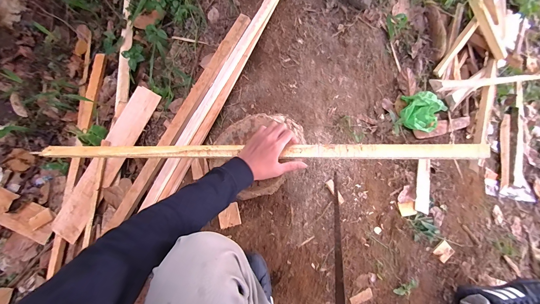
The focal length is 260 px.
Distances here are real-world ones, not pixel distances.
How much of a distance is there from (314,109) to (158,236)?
580 mm

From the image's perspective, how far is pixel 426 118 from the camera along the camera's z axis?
0.951 metres

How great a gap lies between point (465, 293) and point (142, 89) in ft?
4.280

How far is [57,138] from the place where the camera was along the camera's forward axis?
1.003m

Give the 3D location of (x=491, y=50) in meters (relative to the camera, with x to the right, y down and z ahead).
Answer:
(0.935, -0.427, 1.093)

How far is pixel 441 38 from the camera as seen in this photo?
0.974 m

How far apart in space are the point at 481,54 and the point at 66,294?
161.8cm

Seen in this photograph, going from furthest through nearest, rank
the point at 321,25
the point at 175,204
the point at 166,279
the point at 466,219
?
the point at 466,219, the point at 321,25, the point at 175,204, the point at 166,279

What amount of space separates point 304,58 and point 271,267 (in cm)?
62.9

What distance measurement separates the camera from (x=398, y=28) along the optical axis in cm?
94.3

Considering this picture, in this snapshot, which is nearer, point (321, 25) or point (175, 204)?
point (175, 204)

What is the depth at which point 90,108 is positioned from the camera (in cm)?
95.7

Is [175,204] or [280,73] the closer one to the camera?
[175,204]

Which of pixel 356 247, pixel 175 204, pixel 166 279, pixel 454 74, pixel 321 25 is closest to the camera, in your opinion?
pixel 166 279

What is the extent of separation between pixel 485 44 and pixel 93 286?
150.2cm

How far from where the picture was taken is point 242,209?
71.4 centimetres

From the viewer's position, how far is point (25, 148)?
3.302ft

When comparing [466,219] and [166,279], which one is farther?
[466,219]

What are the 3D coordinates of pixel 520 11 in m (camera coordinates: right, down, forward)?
(1.218, -0.682, 1.259)

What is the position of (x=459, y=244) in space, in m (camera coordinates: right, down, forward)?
(0.666, 0.324, 0.910)

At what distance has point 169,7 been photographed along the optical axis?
85.3 cm

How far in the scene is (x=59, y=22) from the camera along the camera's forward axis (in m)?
1.117

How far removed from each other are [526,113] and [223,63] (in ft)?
4.938
